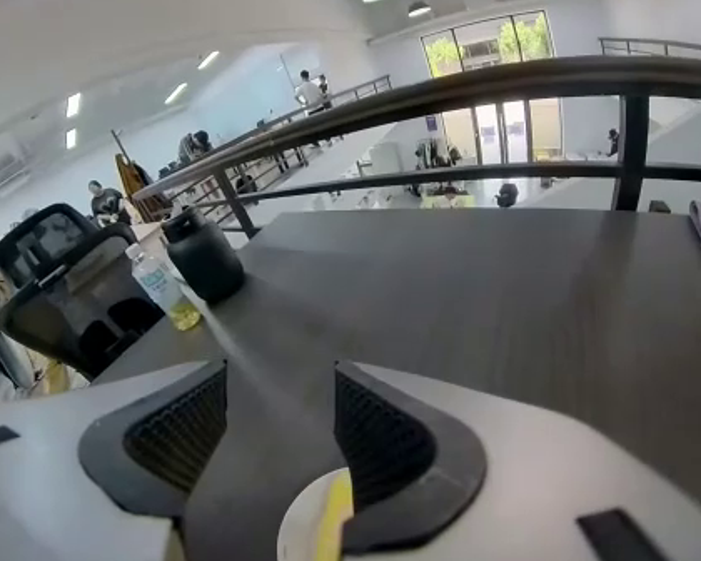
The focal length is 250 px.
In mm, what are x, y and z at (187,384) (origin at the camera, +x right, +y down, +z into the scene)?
(-58, 41, 79)

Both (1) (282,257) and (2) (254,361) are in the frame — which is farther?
(1) (282,257)

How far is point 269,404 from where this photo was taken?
319 millimetres

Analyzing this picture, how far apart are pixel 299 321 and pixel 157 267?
28.0cm

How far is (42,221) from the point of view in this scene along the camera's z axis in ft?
1.018

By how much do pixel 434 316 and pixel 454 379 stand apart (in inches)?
3.82

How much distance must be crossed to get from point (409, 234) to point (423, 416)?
472 mm

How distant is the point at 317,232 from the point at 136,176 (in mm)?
2272

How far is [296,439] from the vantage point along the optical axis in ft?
0.921

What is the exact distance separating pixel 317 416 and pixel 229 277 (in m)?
0.345

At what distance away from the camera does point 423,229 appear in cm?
51.8

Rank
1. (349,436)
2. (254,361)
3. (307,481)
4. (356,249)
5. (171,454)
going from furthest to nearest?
(356,249), (254,361), (307,481), (349,436), (171,454)

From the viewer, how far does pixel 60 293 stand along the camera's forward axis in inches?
15.39

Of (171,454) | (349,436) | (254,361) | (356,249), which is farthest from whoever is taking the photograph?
(356,249)

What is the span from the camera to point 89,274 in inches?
17.64

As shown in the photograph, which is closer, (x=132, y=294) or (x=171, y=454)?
(x=171, y=454)

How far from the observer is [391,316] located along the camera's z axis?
389mm

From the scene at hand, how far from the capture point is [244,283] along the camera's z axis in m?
0.536

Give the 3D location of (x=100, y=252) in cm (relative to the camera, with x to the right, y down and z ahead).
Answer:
(-65.1, -5.4, 45.9)

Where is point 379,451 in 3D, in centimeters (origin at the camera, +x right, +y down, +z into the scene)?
(1.4, 6.5, 9.2)

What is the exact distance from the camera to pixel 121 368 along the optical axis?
397 mm

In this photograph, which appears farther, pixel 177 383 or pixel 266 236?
pixel 266 236

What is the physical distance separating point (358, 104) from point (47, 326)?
105.6cm
